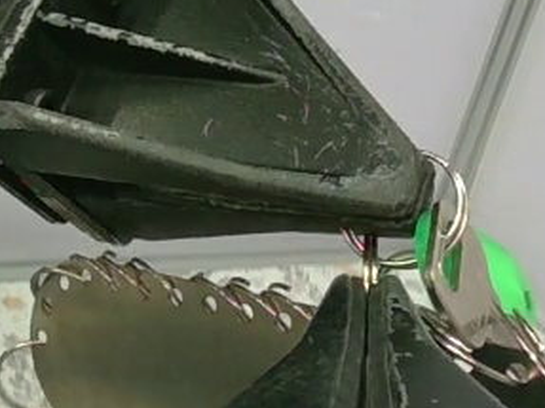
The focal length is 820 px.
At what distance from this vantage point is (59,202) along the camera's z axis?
18.1 centimetres

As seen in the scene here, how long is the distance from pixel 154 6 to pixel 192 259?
2.440 feet

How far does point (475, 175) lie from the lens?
3.555 ft

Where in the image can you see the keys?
(477, 289)

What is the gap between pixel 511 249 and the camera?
1025mm

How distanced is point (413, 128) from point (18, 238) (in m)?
0.484

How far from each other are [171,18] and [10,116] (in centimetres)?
4.0

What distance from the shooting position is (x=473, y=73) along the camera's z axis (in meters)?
1.028

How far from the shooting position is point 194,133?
0.156 metres

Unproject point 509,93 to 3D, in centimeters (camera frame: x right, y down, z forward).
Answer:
(30.5, -14.2, 102.4)

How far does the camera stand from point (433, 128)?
105.1cm

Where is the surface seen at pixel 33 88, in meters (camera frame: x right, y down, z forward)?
(-0.045, -0.022, 0.162)

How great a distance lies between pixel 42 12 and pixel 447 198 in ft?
0.279

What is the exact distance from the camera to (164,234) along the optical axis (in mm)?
183

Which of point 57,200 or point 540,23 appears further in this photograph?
point 540,23

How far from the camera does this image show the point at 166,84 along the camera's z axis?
0.163 meters

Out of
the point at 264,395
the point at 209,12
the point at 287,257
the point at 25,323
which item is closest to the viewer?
the point at 264,395

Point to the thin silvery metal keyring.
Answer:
(445,200)

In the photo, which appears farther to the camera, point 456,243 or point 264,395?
point 456,243
